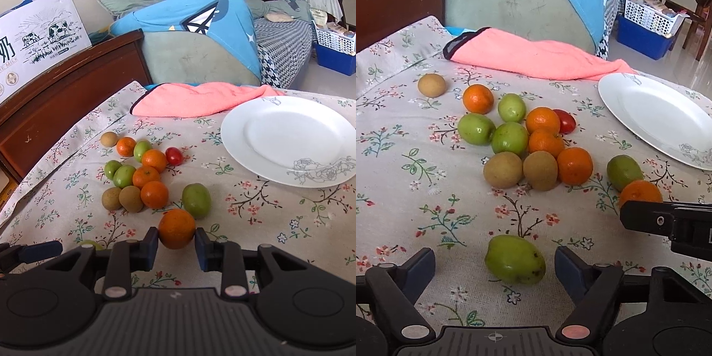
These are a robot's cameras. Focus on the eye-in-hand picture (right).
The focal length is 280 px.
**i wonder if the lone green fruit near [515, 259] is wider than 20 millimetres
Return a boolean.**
true

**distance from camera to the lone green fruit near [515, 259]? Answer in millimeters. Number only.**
148

